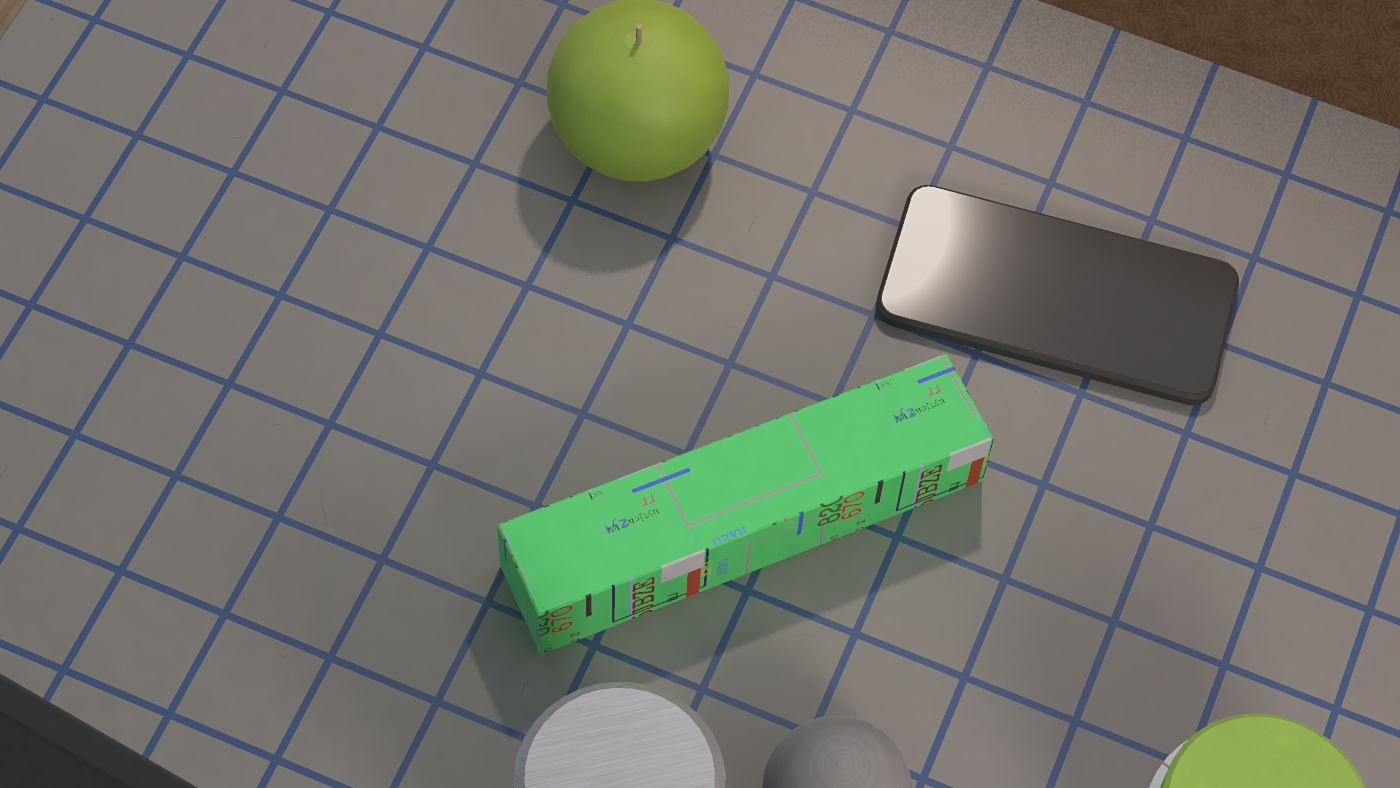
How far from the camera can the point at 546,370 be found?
3.859 feet

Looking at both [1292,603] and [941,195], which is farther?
[941,195]

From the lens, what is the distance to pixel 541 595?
3.559ft

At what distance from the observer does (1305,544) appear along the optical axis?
114.8 centimetres

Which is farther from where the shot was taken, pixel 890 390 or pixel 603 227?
pixel 603 227

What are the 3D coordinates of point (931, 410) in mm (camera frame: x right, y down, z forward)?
(93, 7, 1128)

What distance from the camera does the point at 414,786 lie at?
3.568 feet

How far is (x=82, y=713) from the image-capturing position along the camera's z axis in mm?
1097

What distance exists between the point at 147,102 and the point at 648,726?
0.41 m

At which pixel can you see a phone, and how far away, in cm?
[1059,294], 119.2 cm

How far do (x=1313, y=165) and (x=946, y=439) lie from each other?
0.779 feet

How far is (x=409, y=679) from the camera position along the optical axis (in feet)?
3.64

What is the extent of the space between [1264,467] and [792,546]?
202 mm

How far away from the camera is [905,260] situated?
1197 millimetres

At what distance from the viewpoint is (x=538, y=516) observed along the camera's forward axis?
43.33 inches

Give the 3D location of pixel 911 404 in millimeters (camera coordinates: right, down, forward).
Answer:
(85, 4, 1129)

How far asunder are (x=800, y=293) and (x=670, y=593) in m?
0.16
